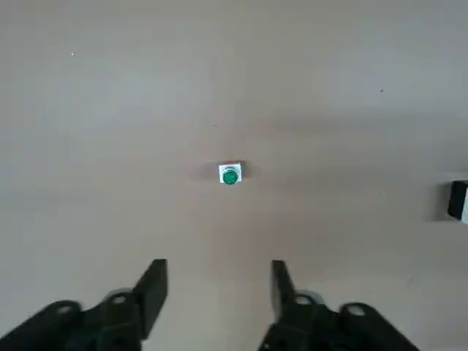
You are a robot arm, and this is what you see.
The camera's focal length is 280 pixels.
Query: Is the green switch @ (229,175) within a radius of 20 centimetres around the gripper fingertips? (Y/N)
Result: N
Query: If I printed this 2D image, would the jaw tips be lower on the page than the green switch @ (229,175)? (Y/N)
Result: Y
